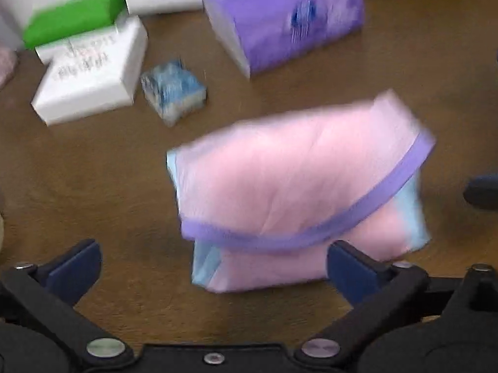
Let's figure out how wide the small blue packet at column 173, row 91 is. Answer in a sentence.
Measured across, the small blue packet at column 173, row 91 comes to 5.4 cm.

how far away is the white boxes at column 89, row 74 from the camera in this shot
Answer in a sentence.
By my estimate, the white boxes at column 89, row 74 are 38.9 cm from the camera.

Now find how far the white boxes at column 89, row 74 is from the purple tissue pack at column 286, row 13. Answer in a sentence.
The white boxes at column 89, row 74 lie at a distance from the purple tissue pack at column 286, row 13 of about 22.1 cm.

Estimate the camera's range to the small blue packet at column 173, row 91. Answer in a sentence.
The distance between the lens and the small blue packet at column 173, row 91 is 35.2 cm.

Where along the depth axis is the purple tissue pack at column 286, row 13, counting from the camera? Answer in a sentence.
The distance between the camera and the purple tissue pack at column 286, row 13 comes out to 31.3 cm.

